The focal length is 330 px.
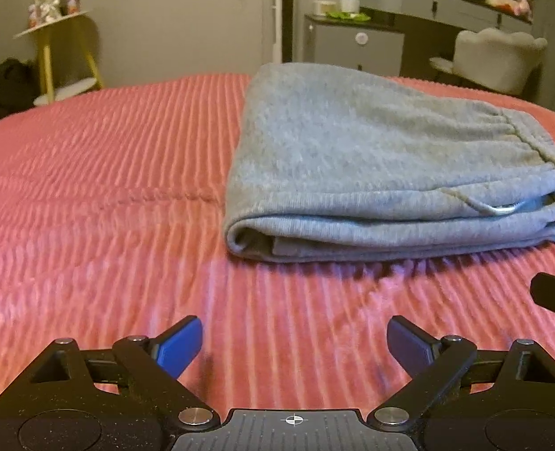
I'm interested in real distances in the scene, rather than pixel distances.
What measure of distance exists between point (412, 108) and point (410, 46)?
4.279ft

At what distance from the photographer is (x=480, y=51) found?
1072 millimetres

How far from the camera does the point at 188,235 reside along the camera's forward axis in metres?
0.261

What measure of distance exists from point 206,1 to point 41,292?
1.799m

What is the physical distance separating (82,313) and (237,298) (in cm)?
11.6

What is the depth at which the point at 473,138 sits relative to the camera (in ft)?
0.958

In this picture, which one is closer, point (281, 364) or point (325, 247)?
point (281, 364)

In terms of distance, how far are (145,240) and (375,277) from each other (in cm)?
18.1

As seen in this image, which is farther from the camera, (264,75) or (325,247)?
(264,75)

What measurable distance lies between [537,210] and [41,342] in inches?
15.90

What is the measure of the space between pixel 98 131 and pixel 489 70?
1.441 meters

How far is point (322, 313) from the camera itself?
206 mm

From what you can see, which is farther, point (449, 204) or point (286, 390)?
point (449, 204)

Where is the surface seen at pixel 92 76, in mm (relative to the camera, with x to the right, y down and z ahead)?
(-1073, -869, 1582)

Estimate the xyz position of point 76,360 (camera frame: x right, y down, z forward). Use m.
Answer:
(-0.058, 0.037, 0.077)

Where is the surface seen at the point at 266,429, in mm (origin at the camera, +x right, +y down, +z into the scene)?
(-3, 41, 58)

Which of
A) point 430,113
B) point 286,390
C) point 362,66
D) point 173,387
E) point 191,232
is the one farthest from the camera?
point 362,66

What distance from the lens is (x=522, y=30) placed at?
3.737 feet

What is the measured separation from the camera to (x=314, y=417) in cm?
6.2

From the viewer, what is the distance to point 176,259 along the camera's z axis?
0.242 m

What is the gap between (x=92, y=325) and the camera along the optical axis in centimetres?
19.9

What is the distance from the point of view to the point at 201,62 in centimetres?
169.4

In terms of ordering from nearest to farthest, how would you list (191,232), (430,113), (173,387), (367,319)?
(173,387), (367,319), (191,232), (430,113)
